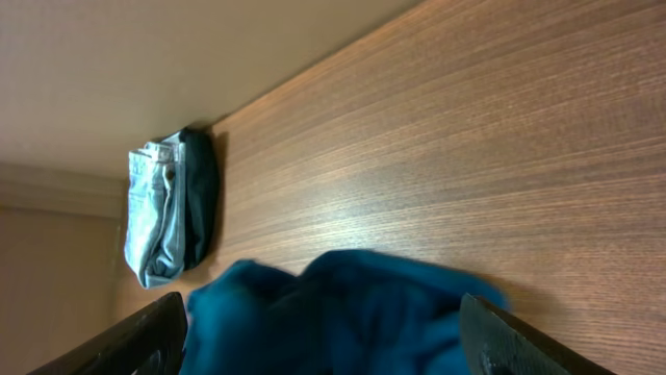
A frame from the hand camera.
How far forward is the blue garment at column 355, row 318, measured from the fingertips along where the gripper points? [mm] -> 175 millimeters
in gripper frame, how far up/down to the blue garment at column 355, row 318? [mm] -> Down by 182 millimeters
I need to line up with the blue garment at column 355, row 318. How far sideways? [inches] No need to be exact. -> Right by 1 inch
